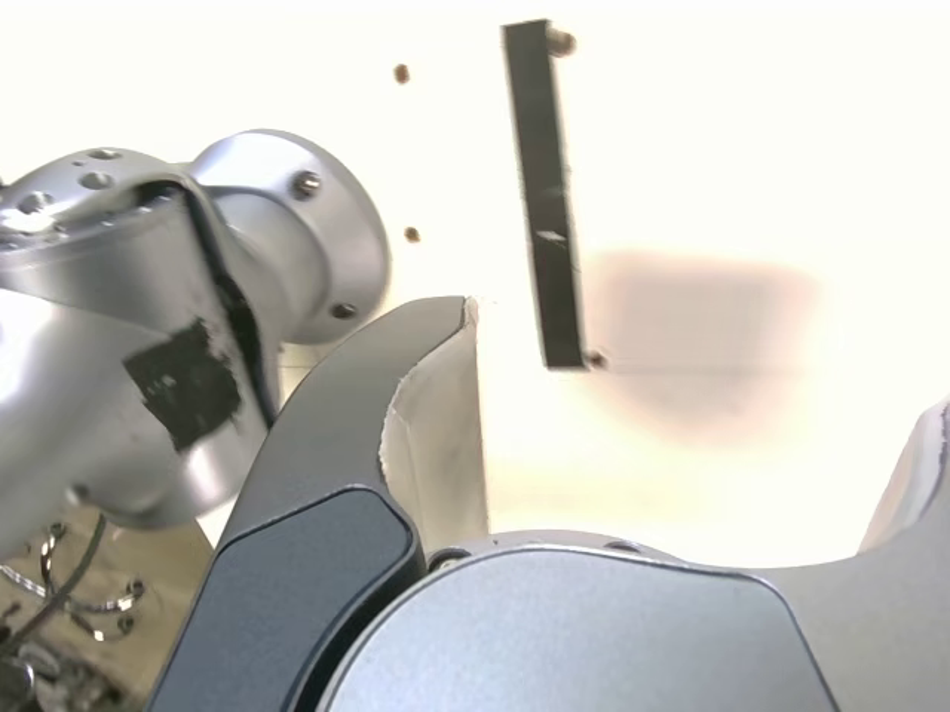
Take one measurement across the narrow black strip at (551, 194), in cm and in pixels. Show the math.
True span: about 1.8 cm
Edge pixels: (524, 198), (567, 193)
Span in pixels = sqrt((567 - 524)^2 + (198 - 193)^2) = 43 px
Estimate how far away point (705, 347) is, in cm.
25.8
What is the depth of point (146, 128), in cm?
26.7
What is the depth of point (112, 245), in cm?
16.1
